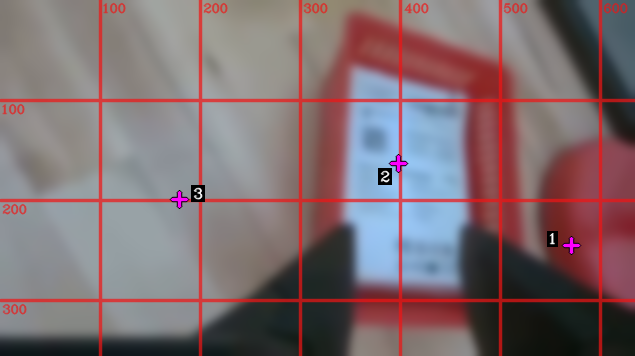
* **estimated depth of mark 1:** 32.0 cm
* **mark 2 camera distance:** 25.5 cm
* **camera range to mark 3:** 24.0 cm
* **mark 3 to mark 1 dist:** 26.0 cm
